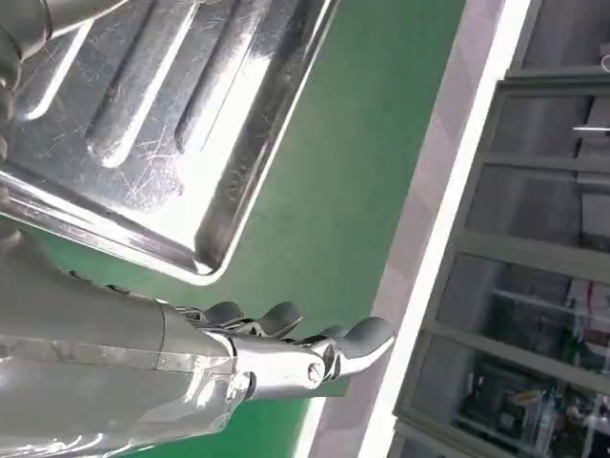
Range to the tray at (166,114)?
22.8 cm
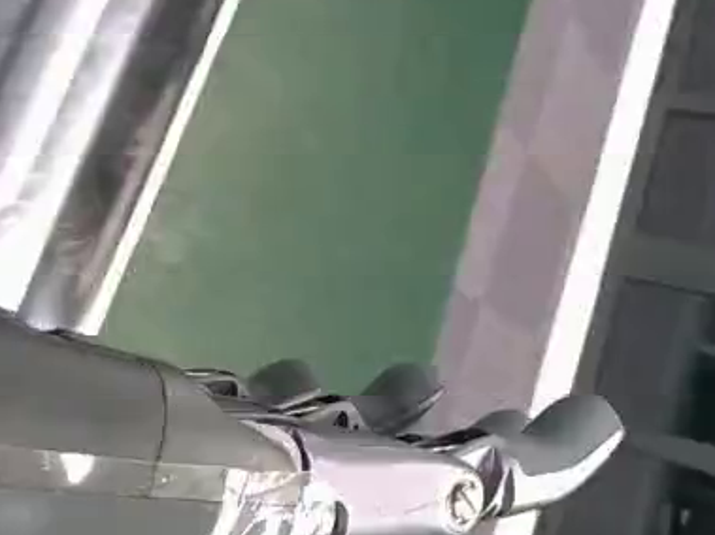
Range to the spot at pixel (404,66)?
58.7 cm
